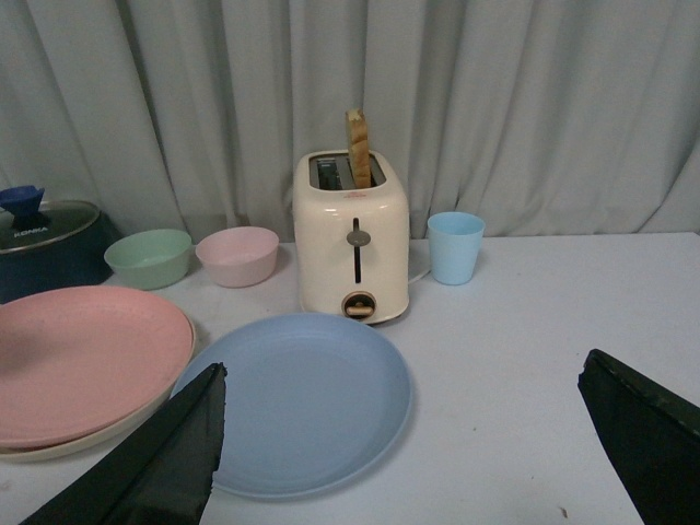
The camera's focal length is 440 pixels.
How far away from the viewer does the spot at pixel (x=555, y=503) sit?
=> 0.345 meters, roughly.
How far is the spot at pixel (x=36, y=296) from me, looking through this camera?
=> Its depth is about 0.533 meters.
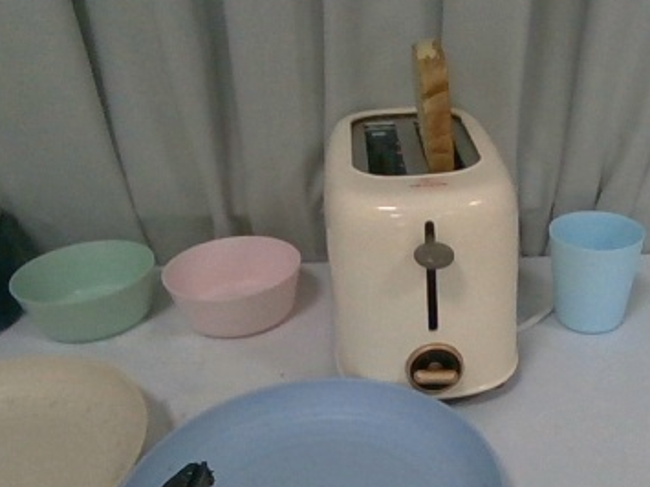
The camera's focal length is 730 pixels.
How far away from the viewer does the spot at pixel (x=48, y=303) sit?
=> 0.685 meters, roughly.
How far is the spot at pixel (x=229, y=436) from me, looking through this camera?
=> Its depth is about 0.493 meters.
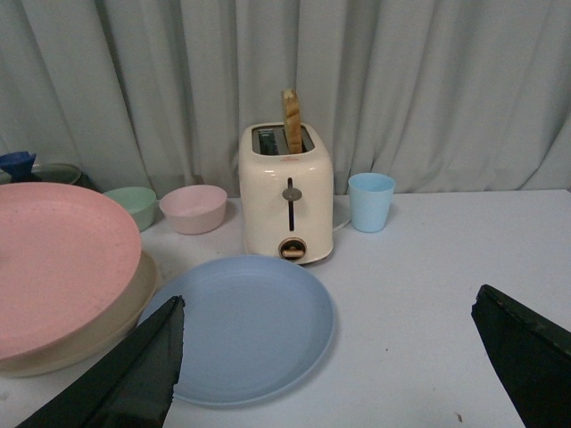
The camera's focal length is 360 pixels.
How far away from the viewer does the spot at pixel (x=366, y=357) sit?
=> 0.400 meters, roughly.
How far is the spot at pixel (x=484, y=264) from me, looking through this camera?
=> Its depth is about 0.538 meters.
